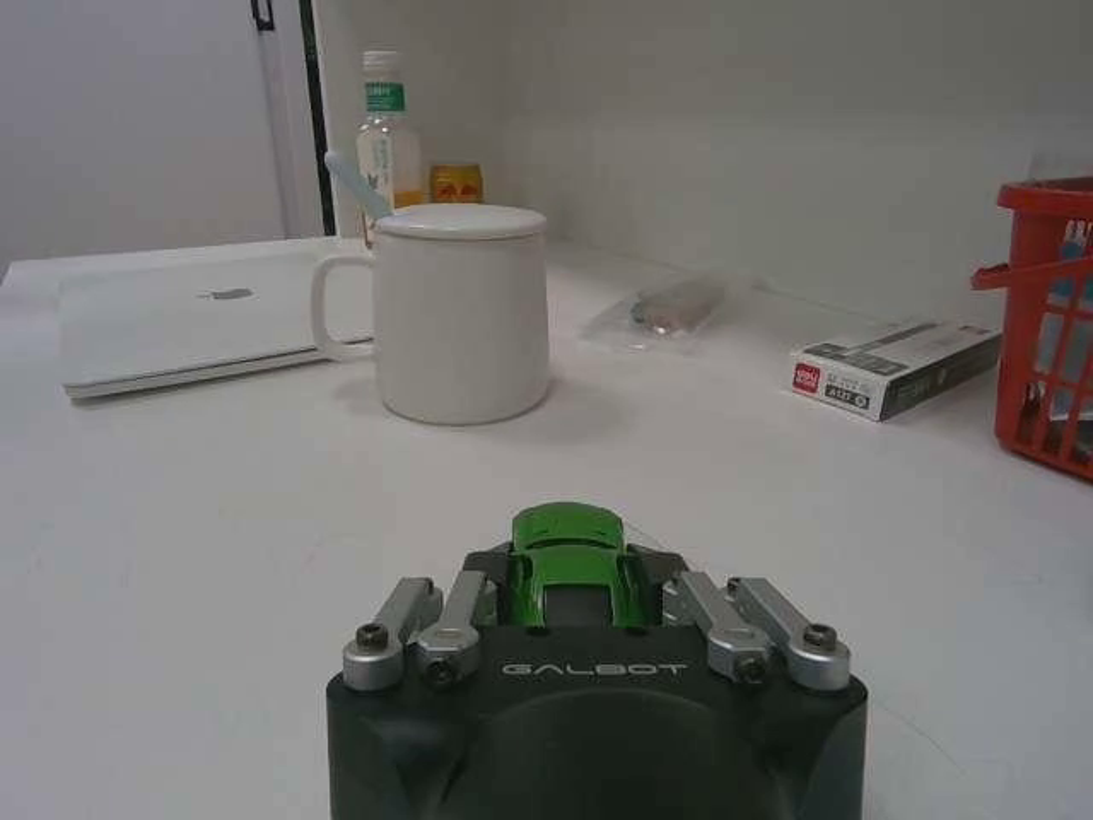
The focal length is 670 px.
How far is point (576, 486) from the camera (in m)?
0.28
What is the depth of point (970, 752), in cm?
16.3
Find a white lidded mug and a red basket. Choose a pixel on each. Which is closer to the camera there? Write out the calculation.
White lidded mug: at (463, 315), depth ≈ 31.3 cm
Red basket: at (1051, 327), depth ≈ 27.4 cm
Depths: 27.4 < 31.3
Closer: red basket
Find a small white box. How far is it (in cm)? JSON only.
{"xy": [892, 363], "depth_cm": 35.8}
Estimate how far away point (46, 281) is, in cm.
62.6
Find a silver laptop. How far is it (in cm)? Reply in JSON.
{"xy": [190, 315], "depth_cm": 47.6}
